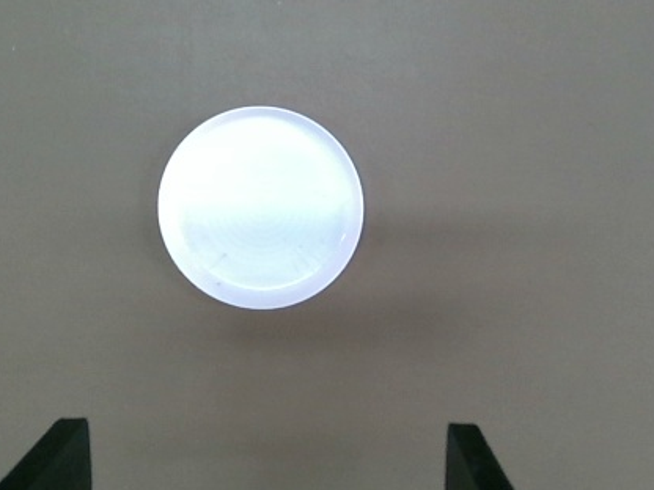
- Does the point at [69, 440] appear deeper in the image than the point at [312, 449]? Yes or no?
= No.
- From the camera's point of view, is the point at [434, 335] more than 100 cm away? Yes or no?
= No.
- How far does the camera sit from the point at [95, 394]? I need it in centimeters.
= 59.4
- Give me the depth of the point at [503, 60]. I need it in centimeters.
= 54.5
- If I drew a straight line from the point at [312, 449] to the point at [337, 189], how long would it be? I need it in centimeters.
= 26.3
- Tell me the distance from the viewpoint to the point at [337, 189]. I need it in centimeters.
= 55.2
